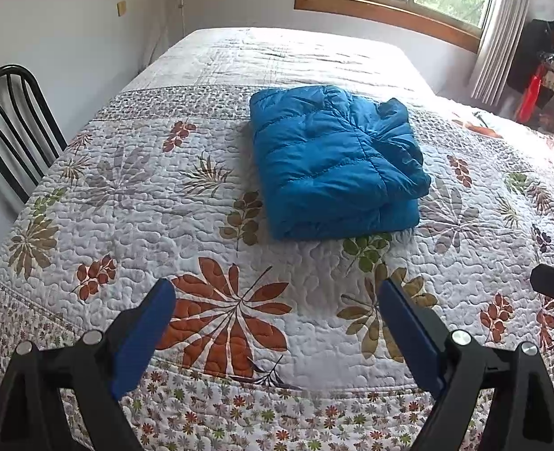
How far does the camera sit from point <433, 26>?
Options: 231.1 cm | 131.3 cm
131.3 cm
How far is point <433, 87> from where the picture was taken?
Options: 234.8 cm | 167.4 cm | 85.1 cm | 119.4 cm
167.4 cm
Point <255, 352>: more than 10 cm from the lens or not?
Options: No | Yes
Yes
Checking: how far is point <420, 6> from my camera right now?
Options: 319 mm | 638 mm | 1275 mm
1275 mm
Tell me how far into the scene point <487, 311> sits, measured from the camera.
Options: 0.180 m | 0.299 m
0.299 m
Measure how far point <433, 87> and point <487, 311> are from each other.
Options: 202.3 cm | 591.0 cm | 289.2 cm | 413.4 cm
202.3 cm
